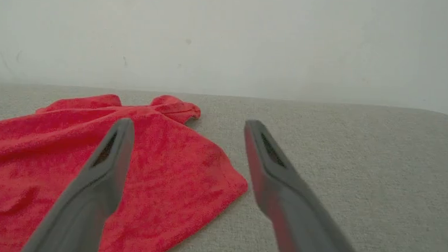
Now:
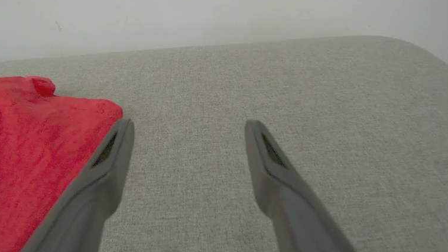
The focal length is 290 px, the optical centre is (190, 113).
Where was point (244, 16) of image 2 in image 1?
[300, 75]
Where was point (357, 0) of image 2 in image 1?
[414, 74]
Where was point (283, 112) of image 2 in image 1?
[350, 176]
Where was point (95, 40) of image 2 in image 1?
[155, 78]
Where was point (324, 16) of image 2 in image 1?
[379, 85]
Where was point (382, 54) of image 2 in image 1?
[443, 130]
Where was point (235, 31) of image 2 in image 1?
[289, 88]
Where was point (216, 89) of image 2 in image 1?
[280, 143]
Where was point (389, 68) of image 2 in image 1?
out of view
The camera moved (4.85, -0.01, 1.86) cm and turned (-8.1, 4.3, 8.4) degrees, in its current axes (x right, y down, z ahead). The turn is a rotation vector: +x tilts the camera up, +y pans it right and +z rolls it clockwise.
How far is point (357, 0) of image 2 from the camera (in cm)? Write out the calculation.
In image 1: (414, 74)
Lens distortion: too large to triangulate
Depth: about 46.7 cm
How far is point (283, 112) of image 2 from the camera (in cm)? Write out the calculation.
In image 1: (350, 176)
Lens distortion: small
With the camera's turn undone = (350, 176) rotated by (8.1, -4.3, -8.4) degrees = (325, 112)
Disparity in x = 325 - 283 = 42 px
Pixels from centre = 325 - 190 = 135 px
Depth = (focal length * move right - pixels from centre * move ahead) / disparity = (290 * 4.85 - 135 * 1.86) / 42 = (1406.5 - 251.1) / 42 = 1155.4 / 42 = 27.5 cm
